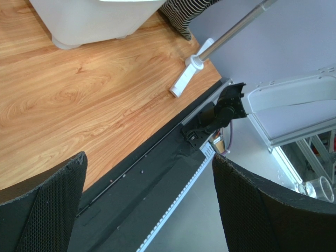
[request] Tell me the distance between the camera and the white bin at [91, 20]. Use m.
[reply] 0.403 meters
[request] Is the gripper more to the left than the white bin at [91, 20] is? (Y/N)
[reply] N
